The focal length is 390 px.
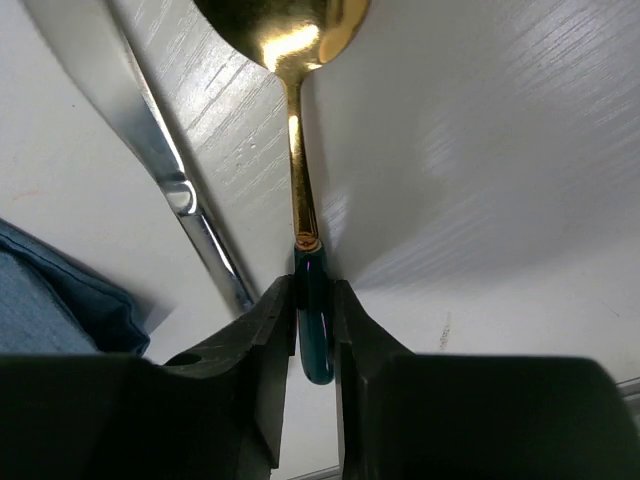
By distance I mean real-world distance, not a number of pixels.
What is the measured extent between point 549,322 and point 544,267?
1.27 inches

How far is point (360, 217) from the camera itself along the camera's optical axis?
0.130m

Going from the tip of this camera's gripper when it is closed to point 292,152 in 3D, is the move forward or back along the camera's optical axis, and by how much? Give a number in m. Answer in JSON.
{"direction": "back", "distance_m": 0.035}

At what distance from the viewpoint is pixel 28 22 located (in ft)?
0.329

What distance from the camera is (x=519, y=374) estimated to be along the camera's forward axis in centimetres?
3.2

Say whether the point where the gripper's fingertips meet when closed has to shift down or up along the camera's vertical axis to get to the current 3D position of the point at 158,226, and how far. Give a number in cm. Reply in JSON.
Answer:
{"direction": "up", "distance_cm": 2.3}

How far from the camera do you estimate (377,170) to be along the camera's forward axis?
0.388ft

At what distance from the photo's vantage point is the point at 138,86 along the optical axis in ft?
0.355

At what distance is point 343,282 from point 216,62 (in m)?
0.078

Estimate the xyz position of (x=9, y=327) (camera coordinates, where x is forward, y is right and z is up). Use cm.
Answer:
(17.9, -14.7, -4.2)

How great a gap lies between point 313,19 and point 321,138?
0.032 metres

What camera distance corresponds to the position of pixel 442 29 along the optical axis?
0.092 m

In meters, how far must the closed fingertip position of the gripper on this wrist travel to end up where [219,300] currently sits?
0.045

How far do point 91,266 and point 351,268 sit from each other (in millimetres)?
107

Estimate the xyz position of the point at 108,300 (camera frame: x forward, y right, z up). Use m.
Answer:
(0.167, -0.094, -0.027)

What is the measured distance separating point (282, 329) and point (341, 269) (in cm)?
4.7

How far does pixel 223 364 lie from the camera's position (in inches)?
2.78

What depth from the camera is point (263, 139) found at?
0.115 metres

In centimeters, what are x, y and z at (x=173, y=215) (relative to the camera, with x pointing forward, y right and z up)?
(13.8, -5.5, 0.8)

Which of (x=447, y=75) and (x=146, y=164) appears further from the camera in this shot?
(x=146, y=164)

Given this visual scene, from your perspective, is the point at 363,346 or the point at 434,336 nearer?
the point at 363,346

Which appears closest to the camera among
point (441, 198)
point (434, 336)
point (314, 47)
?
point (314, 47)

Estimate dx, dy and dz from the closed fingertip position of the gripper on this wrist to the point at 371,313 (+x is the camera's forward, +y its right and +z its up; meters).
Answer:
(0.013, 0.023, -0.012)

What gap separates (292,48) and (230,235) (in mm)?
71

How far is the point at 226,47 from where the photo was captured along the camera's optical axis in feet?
0.326

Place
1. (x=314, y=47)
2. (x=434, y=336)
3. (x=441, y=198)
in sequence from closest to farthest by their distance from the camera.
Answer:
(x=314, y=47), (x=441, y=198), (x=434, y=336)
